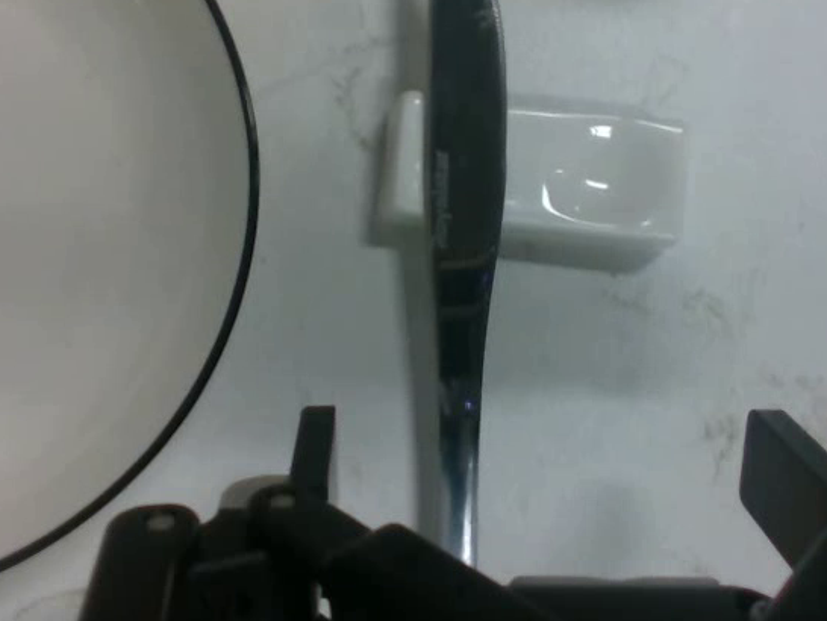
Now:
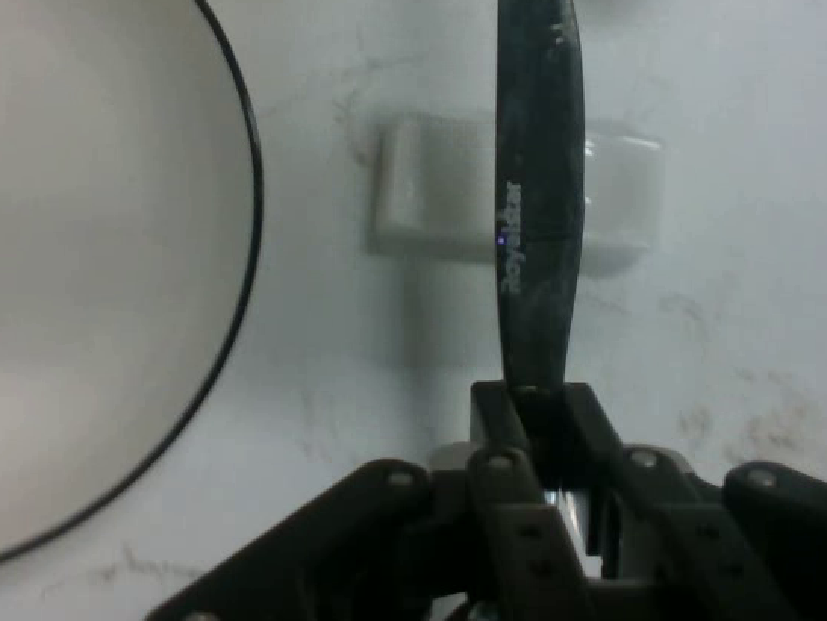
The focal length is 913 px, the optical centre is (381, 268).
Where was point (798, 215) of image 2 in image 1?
out of view
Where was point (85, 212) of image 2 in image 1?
[63, 198]
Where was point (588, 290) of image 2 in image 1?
[604, 286]
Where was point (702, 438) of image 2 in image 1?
[728, 447]
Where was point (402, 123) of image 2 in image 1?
[405, 105]
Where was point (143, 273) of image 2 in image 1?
[125, 264]
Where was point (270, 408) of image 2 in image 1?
[262, 411]
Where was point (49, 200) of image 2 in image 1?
[24, 185]
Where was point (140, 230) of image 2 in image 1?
[122, 218]
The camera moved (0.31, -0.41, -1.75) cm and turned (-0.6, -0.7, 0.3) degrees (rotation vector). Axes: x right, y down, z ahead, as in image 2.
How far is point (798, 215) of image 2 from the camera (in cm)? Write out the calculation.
In image 1: out of view, so can't triangulate
Depth by eye ≈ 25.1 cm
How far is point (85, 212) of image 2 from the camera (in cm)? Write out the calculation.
In image 1: (63, 198)
Lens distortion: small
With the camera's turn undone = (63, 198) rotated by (0.6, 0.7, -0.3) degrees = (75, 190)
Shift in y = 190 − 212 = -22 px
Pixels from centre = 190 − 268 = -78 px
Depth = (focal length × move down − pixels from centre × move ahead) ÷ shift = (913 × (-0.41) − (-78) × (-1.75)) ÷ (-22) = (-374.33 − 136.5) ÷ (-22) = -510.83 ÷ (-22) = 23.2 cm
